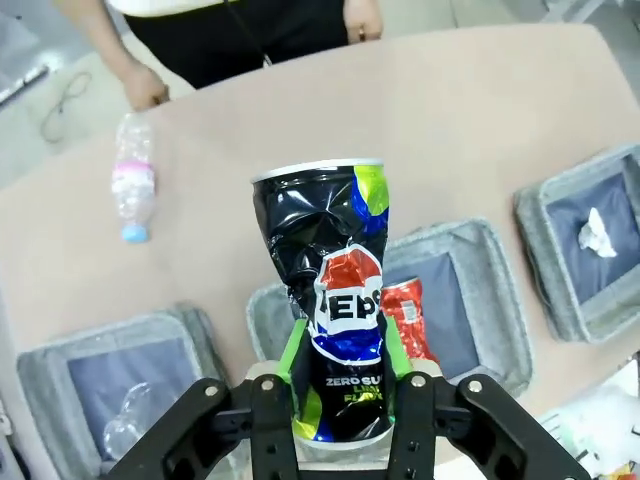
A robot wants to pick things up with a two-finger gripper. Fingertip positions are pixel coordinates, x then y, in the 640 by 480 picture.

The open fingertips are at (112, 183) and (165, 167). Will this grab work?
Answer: Yes

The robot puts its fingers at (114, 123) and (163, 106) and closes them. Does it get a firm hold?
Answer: No

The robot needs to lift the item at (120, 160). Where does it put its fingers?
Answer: [[111, 172], [169, 166]]

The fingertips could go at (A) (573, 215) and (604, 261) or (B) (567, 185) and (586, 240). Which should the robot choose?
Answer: A

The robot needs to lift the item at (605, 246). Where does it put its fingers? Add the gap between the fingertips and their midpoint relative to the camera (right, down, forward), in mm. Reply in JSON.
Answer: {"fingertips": [[574, 214], [605, 258]], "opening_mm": 89, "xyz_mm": [392, -13, 433]}

